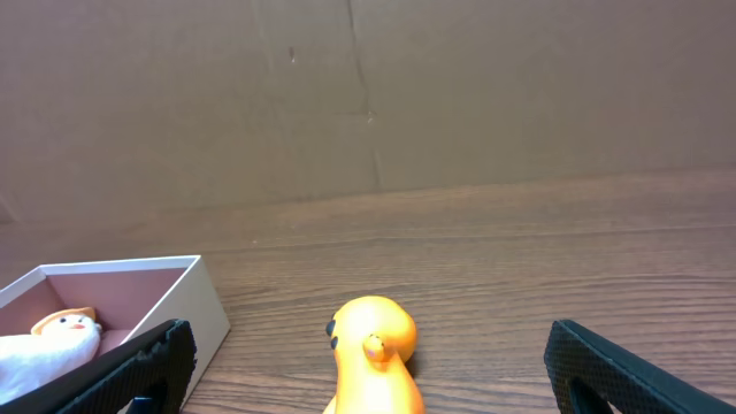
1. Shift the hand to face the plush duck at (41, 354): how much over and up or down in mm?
278 mm to the left; 178 mm down
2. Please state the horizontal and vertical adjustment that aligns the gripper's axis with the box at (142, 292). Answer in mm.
235 mm to the left; 173 mm down
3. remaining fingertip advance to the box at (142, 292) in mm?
242 mm
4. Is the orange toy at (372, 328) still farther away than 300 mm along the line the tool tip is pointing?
No
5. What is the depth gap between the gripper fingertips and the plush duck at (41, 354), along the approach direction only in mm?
162 mm
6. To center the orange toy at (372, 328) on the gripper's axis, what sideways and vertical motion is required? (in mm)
5 mm to the right; 127 mm down
